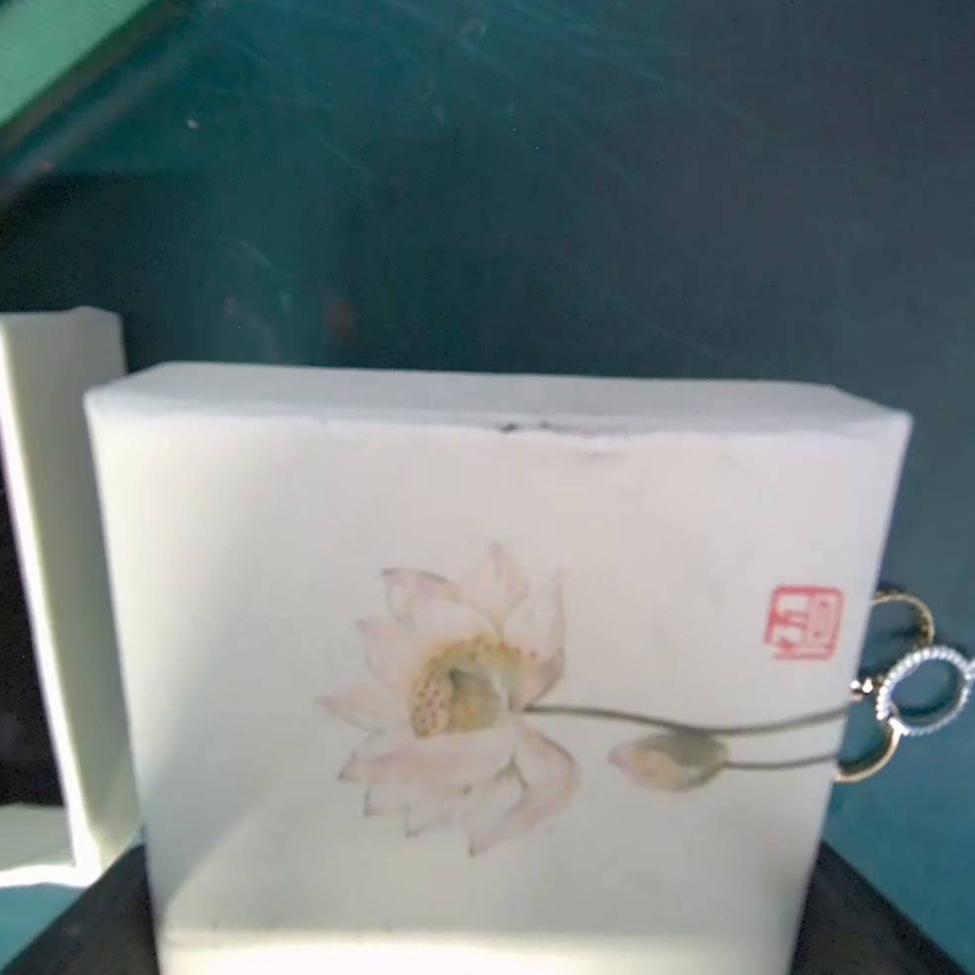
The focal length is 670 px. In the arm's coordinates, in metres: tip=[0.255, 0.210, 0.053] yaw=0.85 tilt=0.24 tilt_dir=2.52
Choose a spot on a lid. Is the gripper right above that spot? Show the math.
Lid: pixel (642, 513)
Going straight down, the gripper lands at: (461, 906)
Gap right in the picture: about 0.020 m
Gap up in the picture: about 0.056 m
Picture right, in the arm's axes = (cos(yaw), sin(yaw)) = (cos(0.85), sin(0.85)) = (0.660, 0.751)
Picture up, in the arm's axes = (-sin(yaw), cos(yaw)) = (-0.751, 0.660)
Move = gap right * picture right + gap up * picture up = 0.020 * (0.660, 0.751) + 0.056 * (-0.751, 0.660) = (-0.029, 0.052) m
Goal = tip + move = (0.255, 0.210) + (-0.029, 0.052) = (0.226, 0.262) m
Length of the move = sqrt((-0.029)^2 + 0.052^2) = 0.060 m
Lined up (within 0.02 m)? 0.060 >= 0.02, so no
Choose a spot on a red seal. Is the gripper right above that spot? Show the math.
Red seal: pixel (804, 623)
Going straight down, the gripper lands at: (461, 906)
Gap right in the picture: about 0.038 m
Gap up in the picture: about 0.044 m
Picture right, in the arm's axes = (cos(yaw), sin(yaw)) = (cos(0.85), sin(0.85)) = (0.660, 0.751)
Picture up, in the arm's axes = (-sin(yaw), cos(yaw)) = (-0.751, 0.660)
Move = gap right * picture right + gap up * picture up = 0.038 * (0.660, 0.751) + 0.044 * (-0.751, 0.660) = (-0.008, 0.058) m
Goal = tip + move = (0.255, 0.210) + (-0.008, 0.058) = (0.247, 0.268) m
Length of the move = sqrt((-0.008)^2 + 0.058^2) = 0.059 m
Lined up (within 0.02 m)? 0.059 >= 0.02, so no
